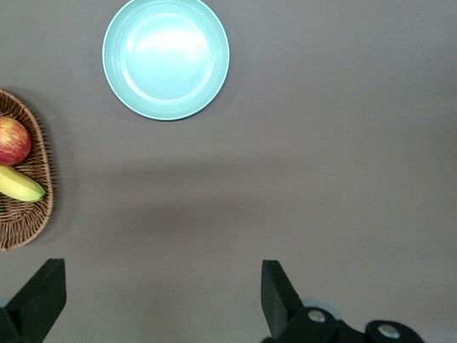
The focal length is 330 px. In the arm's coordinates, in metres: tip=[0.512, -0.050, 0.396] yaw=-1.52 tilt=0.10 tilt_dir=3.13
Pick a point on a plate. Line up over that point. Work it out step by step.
Plate: at (164, 42)
Spot straight below the gripper: (181, 133)
Gap right in the image ≈ -0.023 m
Gap up in the image ≈ 0.148 m
Image right, in the arm's axes = (cos(yaw), sin(yaw)) = (cos(-1.52), sin(-1.52)) = (0.051, -0.999)
Image up, in the arm's axes = (-sin(yaw), cos(yaw)) = (0.999, 0.051)
Move = gap right × image right + gap up × image up = -0.023 × (0.051, -0.999) + 0.148 × (0.999, 0.051) = (0.147, 0.031) m
New position = tip + move = (0.512, -0.050) + (0.147, 0.031) = (0.659, -0.019) m
Distance to move = √(0.147² + 0.031²) = 0.150 m
Lined up to begin with (within 0.02 m)? 0.150 ≥ 0.02, so no
